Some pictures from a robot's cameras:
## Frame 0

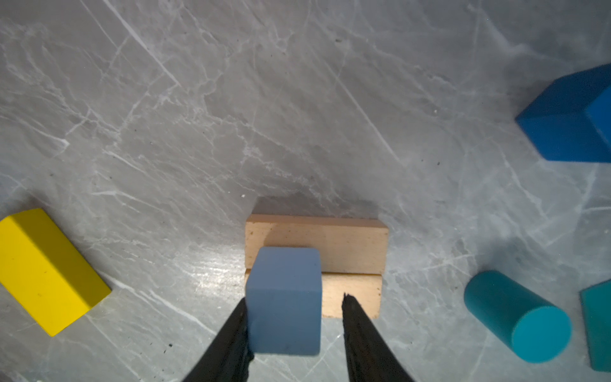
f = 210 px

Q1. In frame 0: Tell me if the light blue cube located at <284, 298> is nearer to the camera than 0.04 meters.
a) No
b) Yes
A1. a) No

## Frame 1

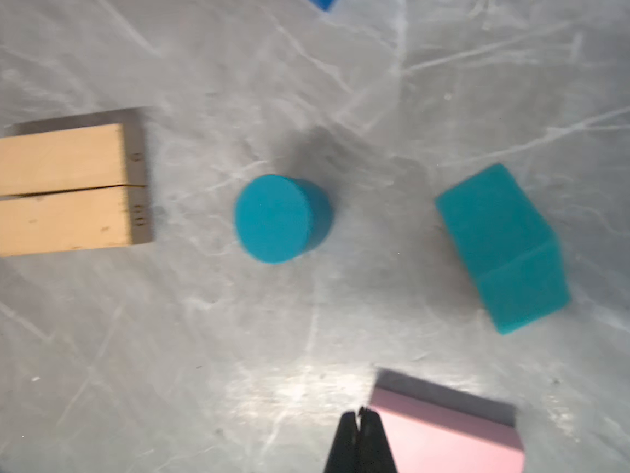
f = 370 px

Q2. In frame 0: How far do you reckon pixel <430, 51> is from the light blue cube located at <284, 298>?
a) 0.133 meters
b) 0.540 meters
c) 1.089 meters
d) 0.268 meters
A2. a) 0.133 meters

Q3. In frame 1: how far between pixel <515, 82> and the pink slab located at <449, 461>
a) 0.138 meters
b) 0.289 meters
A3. a) 0.138 meters

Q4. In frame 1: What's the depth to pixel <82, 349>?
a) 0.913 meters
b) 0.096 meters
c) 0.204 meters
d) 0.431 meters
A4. c) 0.204 meters

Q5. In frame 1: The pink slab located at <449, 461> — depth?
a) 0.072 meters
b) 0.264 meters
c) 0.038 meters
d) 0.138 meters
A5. d) 0.138 meters

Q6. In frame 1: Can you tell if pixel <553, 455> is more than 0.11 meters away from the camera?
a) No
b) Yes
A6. b) Yes

